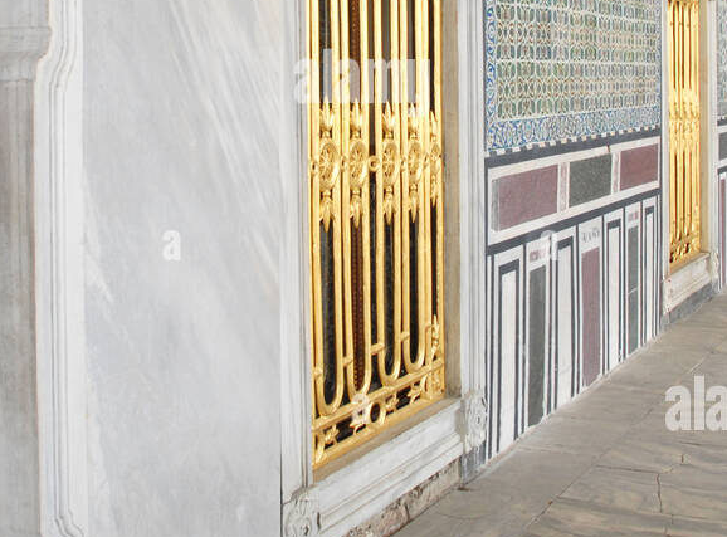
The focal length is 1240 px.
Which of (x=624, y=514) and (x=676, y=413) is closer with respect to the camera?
(x=624, y=514)

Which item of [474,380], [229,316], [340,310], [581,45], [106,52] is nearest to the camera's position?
[106,52]

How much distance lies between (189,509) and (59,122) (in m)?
0.75

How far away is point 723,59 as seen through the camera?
21.6 ft

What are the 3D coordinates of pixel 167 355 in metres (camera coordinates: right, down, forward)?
(-0.33, 0.15, 2.14)

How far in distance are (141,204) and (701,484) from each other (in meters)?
1.94

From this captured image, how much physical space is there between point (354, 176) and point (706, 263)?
3.62m

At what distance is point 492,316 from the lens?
12.0 ft

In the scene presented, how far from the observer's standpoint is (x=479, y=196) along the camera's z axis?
346cm

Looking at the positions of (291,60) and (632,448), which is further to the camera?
(632,448)

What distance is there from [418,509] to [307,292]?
0.79 m

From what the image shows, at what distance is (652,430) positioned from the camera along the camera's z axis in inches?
154

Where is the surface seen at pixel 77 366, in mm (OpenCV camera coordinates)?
(-440, 149, 1924)

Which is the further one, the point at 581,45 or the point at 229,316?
the point at 581,45

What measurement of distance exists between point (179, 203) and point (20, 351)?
420 mm

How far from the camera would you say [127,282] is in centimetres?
203

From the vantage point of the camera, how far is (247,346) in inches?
92.7

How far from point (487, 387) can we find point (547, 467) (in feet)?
0.91

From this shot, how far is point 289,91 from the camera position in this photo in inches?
100

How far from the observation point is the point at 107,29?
1.95 m

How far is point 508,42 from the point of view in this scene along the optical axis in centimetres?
364

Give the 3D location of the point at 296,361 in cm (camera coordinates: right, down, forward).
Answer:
(-14, 19, 263)

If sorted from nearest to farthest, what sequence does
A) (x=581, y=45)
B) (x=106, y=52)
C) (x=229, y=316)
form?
(x=106, y=52)
(x=229, y=316)
(x=581, y=45)
